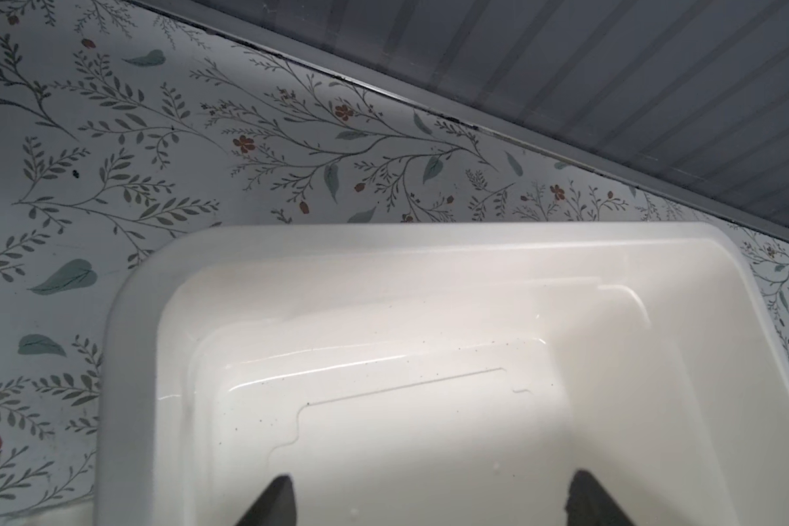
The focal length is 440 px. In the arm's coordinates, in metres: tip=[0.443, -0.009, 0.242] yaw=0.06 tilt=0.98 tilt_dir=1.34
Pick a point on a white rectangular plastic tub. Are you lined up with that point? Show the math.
White rectangular plastic tub: pixel (423, 367)
Where the gripper would land if lowered straight down: (285, 488)
Offset right in the image ≈ 0.089 m
Offset up in the image ≈ 0.076 m
Image right, in the arm's axes = (cos(yaw), sin(yaw)) = (cos(0.06), sin(0.06)) = (0.998, 0.060)
Image up, in the arm's axes = (-sin(yaw), cos(yaw)) = (-0.060, 0.998)
Move = offset right × image right + offset up × image up = 0.089 × (0.998, 0.060) + 0.076 × (-0.060, 0.998) = (0.084, 0.081) m
Goal = tip + move = (0.443, -0.009) + (0.084, 0.081) = (0.527, 0.072) m
Length of the move = √(0.084² + 0.081²) = 0.117 m
Lined up (within 0.02 m)? 0.117 ≥ 0.02, so no
